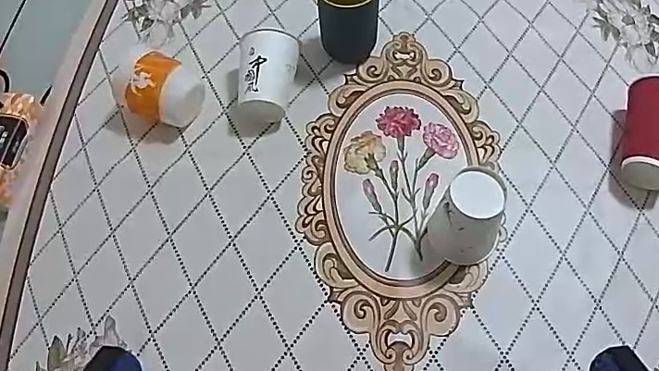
> camera to the white cup near column 463, row 228 distance pls
Round it. Reply in plain English.
In camera coordinates, the white cup near column 463, row 228 has a depth of 20 in.
> Could you tell me whether the white cup near column 463, row 228 would fit into a gap 4 in wide? Answer yes or no.
yes
